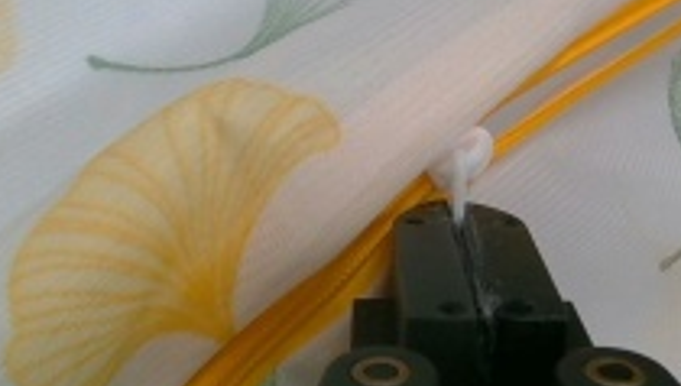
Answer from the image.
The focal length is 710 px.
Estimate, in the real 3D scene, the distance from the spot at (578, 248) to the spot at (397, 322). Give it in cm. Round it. About 8 cm.
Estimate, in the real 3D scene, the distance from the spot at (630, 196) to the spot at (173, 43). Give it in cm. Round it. About 11 cm.
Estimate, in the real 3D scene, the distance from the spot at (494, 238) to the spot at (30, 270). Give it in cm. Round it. About 6 cm.
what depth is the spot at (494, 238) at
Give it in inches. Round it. About 4 in.
